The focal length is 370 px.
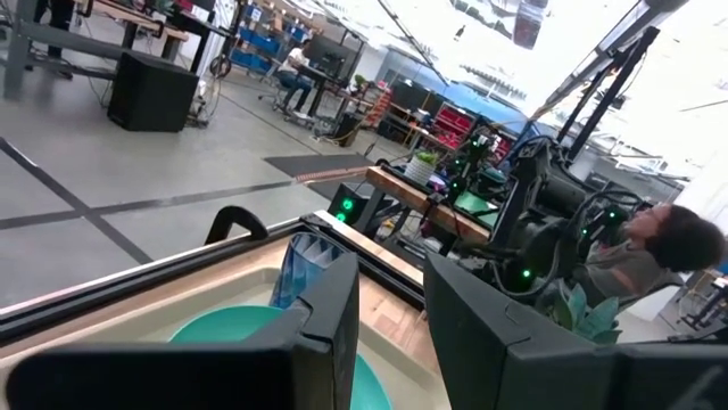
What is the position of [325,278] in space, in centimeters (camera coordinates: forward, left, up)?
(8.6, 0.9, -1.6)

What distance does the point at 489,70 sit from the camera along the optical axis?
4959mm

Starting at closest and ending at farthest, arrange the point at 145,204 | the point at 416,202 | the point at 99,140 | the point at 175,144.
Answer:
the point at 416,202, the point at 145,204, the point at 99,140, the point at 175,144

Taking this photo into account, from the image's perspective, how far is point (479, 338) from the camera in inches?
2.67

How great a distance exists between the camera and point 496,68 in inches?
193.99

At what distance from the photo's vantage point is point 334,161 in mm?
5157

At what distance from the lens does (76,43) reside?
2793 mm

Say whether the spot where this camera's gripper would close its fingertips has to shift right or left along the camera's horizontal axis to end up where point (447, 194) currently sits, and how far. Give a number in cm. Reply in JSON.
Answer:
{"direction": "right", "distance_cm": 40.4}

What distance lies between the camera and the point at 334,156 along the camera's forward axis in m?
5.32

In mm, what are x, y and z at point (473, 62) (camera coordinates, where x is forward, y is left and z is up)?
(5029, -1471, 2000)

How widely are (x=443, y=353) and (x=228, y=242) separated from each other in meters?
0.57

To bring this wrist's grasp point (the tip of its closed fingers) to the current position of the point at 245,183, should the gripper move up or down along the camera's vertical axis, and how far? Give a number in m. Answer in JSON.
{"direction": "up", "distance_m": 0.232}

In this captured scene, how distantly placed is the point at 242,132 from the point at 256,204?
191.2 centimetres

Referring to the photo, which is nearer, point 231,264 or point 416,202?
point 231,264

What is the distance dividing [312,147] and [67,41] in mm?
2959

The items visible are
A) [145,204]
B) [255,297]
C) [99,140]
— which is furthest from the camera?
[99,140]

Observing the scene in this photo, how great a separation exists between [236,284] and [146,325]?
0.444ft

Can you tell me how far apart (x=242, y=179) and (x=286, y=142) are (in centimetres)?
180.3

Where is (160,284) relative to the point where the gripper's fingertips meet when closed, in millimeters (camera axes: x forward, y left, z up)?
(357, 272, -77)

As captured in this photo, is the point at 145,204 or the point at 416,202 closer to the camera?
the point at 416,202

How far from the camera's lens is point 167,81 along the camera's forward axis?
10.315 ft

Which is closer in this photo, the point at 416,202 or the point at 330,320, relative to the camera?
the point at 330,320

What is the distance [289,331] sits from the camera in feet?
0.20

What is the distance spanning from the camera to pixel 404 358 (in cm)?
54.4

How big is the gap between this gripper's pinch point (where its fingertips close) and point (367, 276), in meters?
0.67

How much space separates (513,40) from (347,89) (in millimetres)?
2408

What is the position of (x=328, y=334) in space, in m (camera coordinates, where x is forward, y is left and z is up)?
(0.062, 0.006, -0.021)
